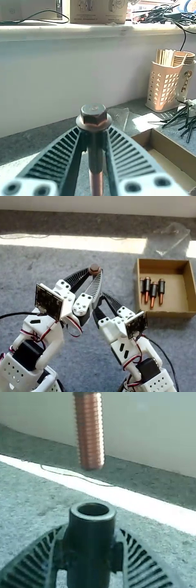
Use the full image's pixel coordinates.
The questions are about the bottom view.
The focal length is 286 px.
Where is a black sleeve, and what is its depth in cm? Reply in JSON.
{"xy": [88, 544], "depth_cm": 11.3}
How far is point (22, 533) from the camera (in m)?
0.352
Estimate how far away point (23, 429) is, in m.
0.698
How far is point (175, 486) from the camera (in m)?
0.465
